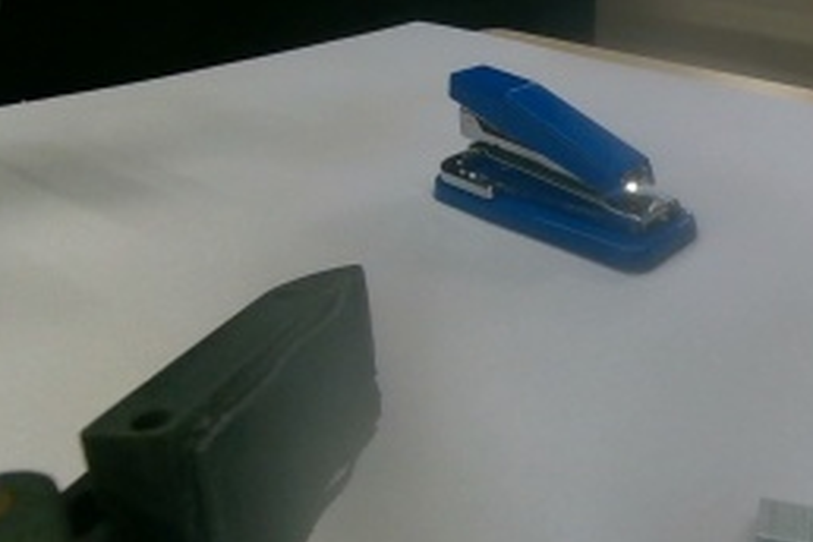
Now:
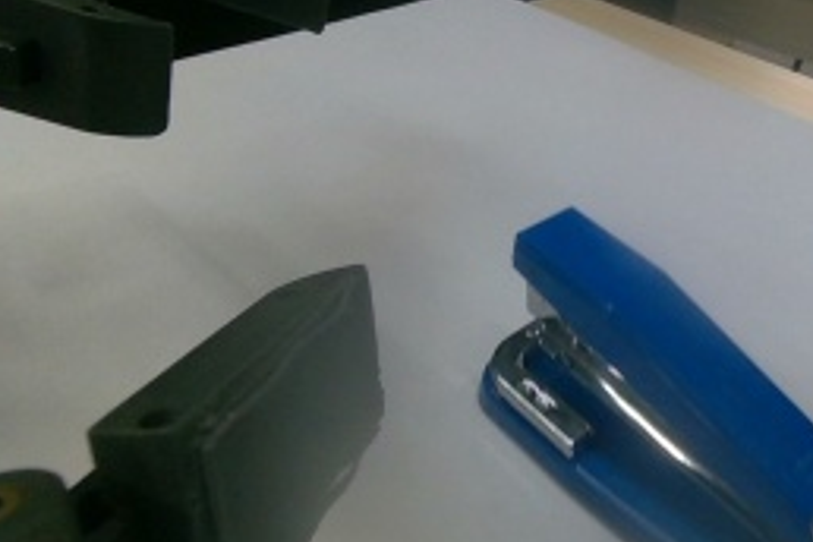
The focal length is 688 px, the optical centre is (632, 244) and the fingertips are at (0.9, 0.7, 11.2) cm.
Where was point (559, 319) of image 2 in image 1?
[482, 134]
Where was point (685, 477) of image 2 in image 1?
[559, 189]
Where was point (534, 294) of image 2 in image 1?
[463, 114]
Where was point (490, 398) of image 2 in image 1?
[439, 189]
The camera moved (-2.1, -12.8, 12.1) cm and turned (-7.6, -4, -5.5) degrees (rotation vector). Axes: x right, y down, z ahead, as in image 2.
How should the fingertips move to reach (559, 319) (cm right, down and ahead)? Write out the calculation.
In image 1: (482, 134)
Lens distortion: small
Without the rotation = (482, 134) rotated by (7.6, 4, 5.5) degrees = (544, 28)
Disparity in y = 28 - 319 = -291 px
Pixels from centre = 28 - 244 = -216 px
Depth = (focal length * move down - pixels from centre * move ahead) / disparity = (688 * (-12.8) - (-216) * 12.1) / (-291) = (-8806.4 - (-2613.6)) / (-291) = -6192.8 / (-291) = 21.3 cm
Right of the camera = (x - centre x) * depth / focal length = (559 - 632) * 21.3 / 688 = -2.3 cm
Down from the camera = (y - centre y) * depth / focal length = (319 - 244) * 21.3 / 688 = 2.3 cm
From the fingertips = (right, down, depth) - fingertips = (-2.3, 2.3, 21.3) - (0.9, 0.7, 11.2) = (-3.2, 1.6, 10.1) cm
Between the fingers? no
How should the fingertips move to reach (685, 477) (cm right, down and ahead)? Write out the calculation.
In image 1: (559, 189)
Lens distortion: small
Without the rotation = (559, 189) rotated by (7.6, 4, 5.5) degrees = (616, 92)
Disparity in y = 92 - 477 = -385 px
Pixels from centre = 92 - 244 = -152 px
Depth = (focal length * move down - pixels from centre * move ahead) / disparity = (688 * (-12.8) - (-152) * 12.1) / (-385) = (-8806.4 - (-1839.2)) / (-385) = -6967.2 / (-385) = 18.1 cm
Right of the camera = (x - centre x) * depth / focal length = (685 - 632) * 18.1 / 688 = 1.4 cm
Down from the camera = (y - centre y) * depth / focal length = (477 - 244) * 18.1 / 688 = 6.1 cm
From the fingertips = (right, down, depth) - fingertips = (1.4, 6.1, 18.1) - (0.9, 0.7, 11.2) = (0.5, 5.4, 6.9) cm
Between the fingers? no
